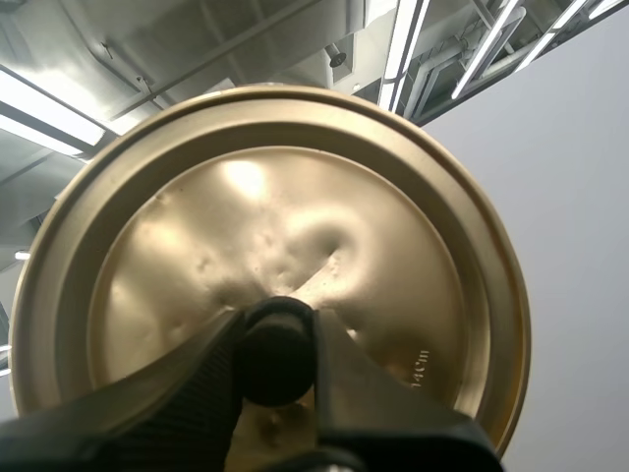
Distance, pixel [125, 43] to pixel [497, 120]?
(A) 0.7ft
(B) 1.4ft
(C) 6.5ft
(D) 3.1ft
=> C
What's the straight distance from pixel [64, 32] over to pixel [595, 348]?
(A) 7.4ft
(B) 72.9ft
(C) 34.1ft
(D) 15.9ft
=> A
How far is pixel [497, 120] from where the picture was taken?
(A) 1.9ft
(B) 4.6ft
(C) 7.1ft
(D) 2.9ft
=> A
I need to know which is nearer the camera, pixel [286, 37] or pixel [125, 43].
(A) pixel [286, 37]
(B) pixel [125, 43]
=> B
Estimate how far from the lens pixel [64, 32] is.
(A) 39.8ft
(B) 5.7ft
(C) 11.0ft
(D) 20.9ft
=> B
